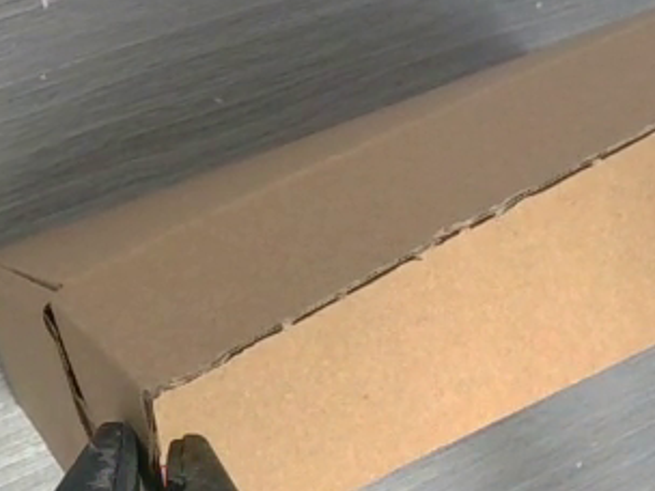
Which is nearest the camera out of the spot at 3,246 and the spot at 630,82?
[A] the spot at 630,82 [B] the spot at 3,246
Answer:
A
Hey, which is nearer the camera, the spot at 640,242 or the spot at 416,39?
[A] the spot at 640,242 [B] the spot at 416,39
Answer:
A
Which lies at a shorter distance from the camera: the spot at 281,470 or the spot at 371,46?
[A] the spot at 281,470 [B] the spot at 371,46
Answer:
A
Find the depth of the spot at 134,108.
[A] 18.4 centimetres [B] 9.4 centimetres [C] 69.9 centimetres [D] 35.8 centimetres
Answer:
D
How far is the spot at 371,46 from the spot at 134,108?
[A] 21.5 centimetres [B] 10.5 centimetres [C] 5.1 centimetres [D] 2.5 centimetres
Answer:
B
